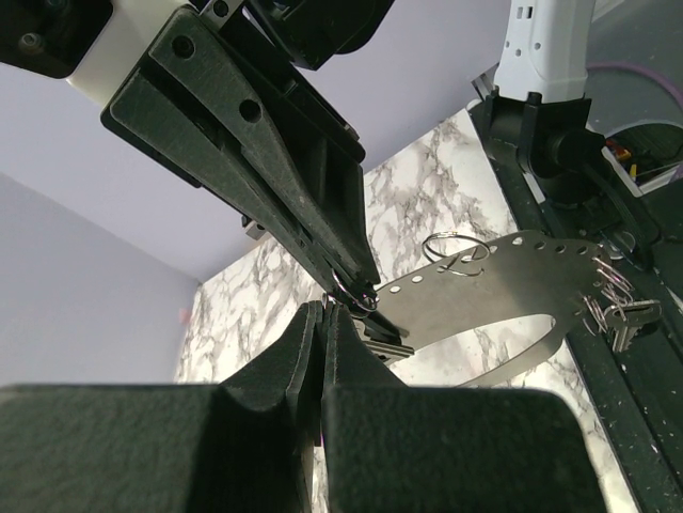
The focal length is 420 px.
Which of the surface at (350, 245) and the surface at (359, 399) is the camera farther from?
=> The surface at (350, 245).
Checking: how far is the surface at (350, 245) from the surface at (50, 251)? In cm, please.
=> 81.2 cm.
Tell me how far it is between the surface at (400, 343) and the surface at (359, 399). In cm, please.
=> 14.8 cm.
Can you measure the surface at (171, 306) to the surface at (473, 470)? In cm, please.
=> 98.2 cm.
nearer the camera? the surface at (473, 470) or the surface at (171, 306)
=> The surface at (473, 470).
